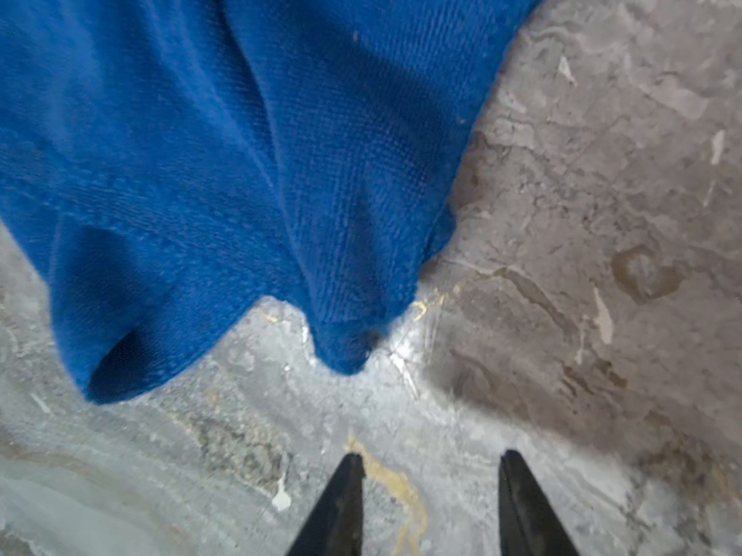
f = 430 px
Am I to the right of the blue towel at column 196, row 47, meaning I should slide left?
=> yes
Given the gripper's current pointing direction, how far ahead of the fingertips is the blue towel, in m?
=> 0.043 m or so.
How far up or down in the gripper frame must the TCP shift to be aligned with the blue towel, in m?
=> 0.078 m up in the tool frame.
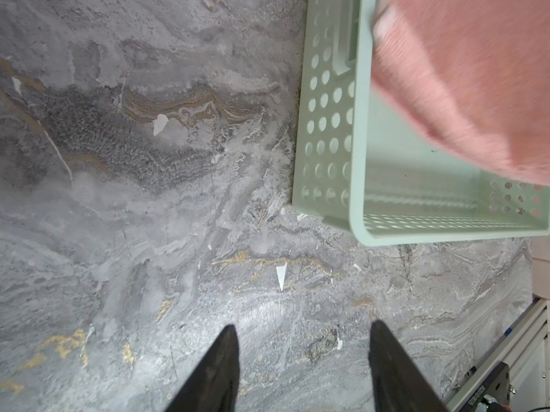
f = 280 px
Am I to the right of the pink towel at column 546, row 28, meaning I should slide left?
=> no
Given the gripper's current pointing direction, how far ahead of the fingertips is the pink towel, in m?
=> 0.114 m or so.
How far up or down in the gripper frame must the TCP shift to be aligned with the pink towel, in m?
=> 0.086 m up in the tool frame.
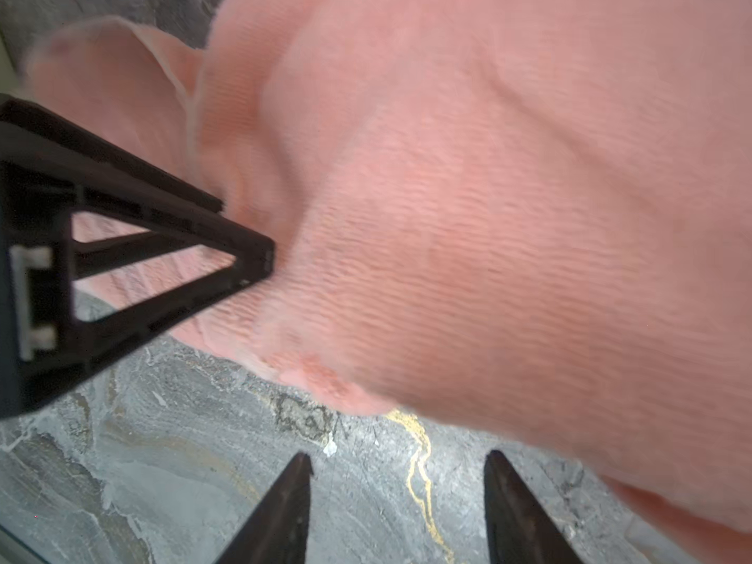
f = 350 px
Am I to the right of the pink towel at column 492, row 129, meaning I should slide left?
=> no
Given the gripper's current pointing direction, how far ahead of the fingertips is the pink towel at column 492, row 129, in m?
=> 0.054 m or so.
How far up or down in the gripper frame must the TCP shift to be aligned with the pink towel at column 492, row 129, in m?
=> 0.075 m up in the tool frame.
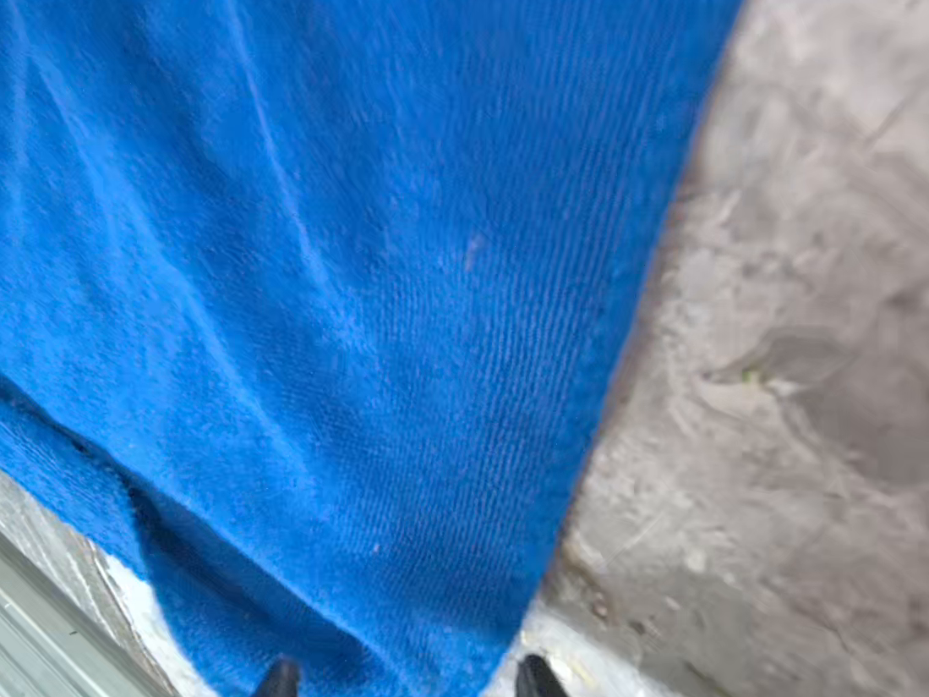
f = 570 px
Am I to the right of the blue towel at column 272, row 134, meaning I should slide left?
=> yes
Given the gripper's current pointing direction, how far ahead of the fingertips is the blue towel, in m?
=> 0.037 m or so.
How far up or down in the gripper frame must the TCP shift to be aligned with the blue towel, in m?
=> 0.078 m up in the tool frame.
